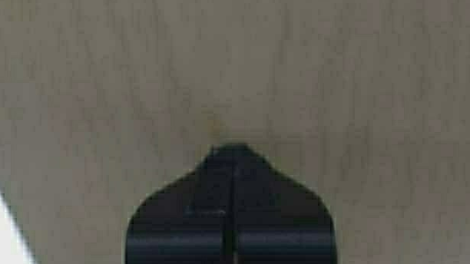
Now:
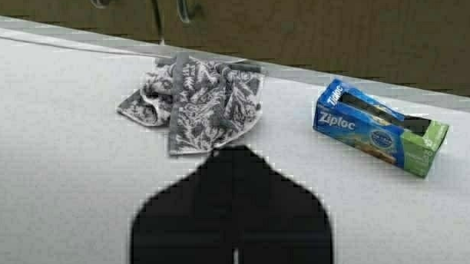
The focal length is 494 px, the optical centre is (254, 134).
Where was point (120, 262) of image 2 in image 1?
out of view
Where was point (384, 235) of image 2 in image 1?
out of view
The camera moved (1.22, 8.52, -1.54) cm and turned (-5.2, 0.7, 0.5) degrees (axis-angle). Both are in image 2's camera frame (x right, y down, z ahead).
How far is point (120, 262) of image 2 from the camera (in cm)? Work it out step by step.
Match in image 1: out of view, so can't triangulate
Depth ~ 62.4 cm
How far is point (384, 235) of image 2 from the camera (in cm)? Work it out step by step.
Match in image 1: out of view, so can't triangulate
Depth ~ 64.3 cm
